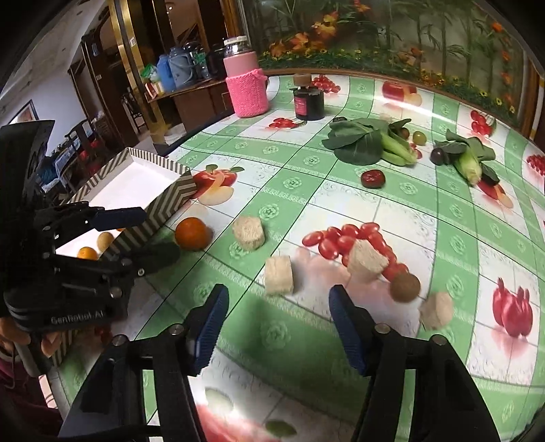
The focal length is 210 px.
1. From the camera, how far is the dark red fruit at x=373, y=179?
About 0.202 meters.
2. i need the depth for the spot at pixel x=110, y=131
About 2.423 meters.
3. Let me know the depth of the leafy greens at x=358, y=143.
About 0.240 meters.
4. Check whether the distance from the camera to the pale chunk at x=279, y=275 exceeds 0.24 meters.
No.
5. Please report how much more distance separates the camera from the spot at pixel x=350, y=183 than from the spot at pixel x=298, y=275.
About 0.058 meters.
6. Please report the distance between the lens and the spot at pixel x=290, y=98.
About 0.444 meters.
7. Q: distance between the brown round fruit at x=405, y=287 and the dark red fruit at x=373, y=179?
About 0.125 meters.
